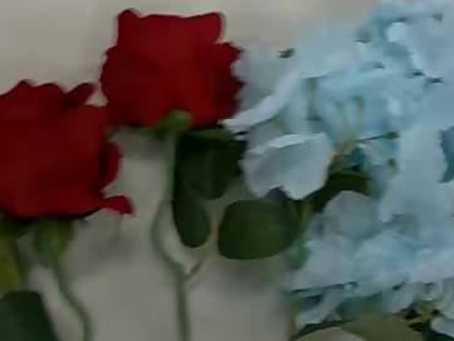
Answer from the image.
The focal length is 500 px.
Question: need width of the red flower at (149, 69)
Answer: about 2.8 in

Question: How far away from the viewer does the red flower at (149, 69) sit?
Answer: about 10.4 in

